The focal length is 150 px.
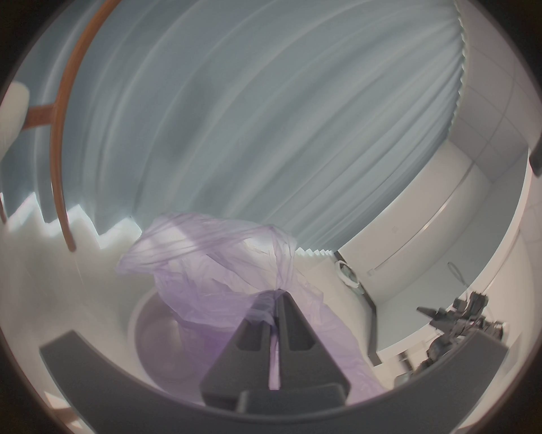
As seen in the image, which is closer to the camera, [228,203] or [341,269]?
[228,203]

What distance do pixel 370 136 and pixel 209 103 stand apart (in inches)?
26.17

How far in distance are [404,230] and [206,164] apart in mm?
2364

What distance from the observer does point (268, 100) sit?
0.336 meters

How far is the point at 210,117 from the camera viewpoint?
0.831ft

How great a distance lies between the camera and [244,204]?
610 mm

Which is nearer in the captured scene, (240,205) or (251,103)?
(251,103)

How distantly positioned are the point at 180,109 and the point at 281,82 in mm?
264

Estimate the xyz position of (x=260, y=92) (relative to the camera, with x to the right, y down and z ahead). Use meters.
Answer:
(-0.027, -0.319, 0.303)

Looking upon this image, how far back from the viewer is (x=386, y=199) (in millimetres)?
1436

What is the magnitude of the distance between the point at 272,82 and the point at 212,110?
18.5 centimetres

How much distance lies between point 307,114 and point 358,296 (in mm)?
2100

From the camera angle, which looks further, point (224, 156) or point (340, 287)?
point (340, 287)

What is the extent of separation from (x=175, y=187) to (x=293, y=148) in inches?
16.24

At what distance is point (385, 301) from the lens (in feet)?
5.008

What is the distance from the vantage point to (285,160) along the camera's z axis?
0.544 m

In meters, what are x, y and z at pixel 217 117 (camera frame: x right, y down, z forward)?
(-0.110, -0.204, 0.254)

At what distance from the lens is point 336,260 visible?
2010mm

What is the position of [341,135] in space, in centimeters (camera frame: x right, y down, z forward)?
(27.6, -32.0, 49.2)

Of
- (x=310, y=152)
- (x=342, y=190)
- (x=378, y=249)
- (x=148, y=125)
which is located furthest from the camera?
(x=378, y=249)

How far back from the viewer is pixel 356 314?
120.2 centimetres

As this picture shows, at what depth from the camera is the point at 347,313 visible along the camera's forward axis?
1.107m

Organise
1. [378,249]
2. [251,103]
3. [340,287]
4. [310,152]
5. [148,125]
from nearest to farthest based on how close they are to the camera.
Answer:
[148,125]
[251,103]
[310,152]
[340,287]
[378,249]
